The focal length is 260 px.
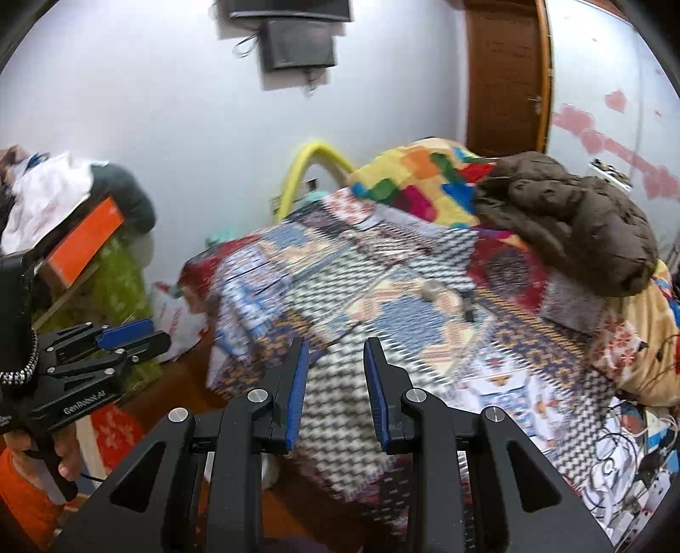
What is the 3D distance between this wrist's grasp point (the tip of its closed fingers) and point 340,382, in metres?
0.275

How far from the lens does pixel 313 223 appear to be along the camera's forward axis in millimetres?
750

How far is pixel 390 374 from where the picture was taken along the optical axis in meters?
0.092

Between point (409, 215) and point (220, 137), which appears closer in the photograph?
point (409, 215)

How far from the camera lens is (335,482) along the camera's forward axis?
335 millimetres

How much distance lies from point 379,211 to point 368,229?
0.089 meters

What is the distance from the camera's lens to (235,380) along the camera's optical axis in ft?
1.561

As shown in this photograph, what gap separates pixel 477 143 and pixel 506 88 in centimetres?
78.1

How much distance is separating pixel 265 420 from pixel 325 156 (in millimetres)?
1571

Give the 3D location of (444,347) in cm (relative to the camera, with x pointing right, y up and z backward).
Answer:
(18.4, -10.8, -39.2)

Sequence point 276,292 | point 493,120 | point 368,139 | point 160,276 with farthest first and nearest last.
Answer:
point 493,120, point 368,139, point 160,276, point 276,292

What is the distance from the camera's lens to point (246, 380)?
47.3 centimetres

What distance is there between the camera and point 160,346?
0.551 ft

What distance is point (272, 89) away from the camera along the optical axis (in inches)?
39.80

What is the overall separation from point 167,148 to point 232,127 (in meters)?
0.316

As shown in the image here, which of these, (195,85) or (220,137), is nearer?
(195,85)

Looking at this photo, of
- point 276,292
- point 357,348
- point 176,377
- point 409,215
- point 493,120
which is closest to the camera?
point 357,348

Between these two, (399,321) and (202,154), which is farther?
(202,154)

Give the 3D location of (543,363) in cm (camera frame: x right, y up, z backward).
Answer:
(36.5, -14.1, -32.6)

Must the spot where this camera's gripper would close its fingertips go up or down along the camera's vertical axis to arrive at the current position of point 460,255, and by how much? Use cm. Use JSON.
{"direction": "up", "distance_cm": 9.8}

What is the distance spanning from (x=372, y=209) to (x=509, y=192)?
43.2 centimetres

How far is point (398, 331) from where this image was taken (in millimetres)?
427

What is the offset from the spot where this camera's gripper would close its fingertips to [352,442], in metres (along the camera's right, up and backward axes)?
(0.031, -0.208, -0.215)

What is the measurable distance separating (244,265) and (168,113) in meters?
0.867

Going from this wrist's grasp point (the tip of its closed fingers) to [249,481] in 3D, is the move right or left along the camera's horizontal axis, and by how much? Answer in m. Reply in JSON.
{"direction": "left", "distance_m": 0.021}

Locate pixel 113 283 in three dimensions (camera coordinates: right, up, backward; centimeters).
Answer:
(-63.2, -0.6, -56.4)

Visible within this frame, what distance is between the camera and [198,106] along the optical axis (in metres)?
0.843
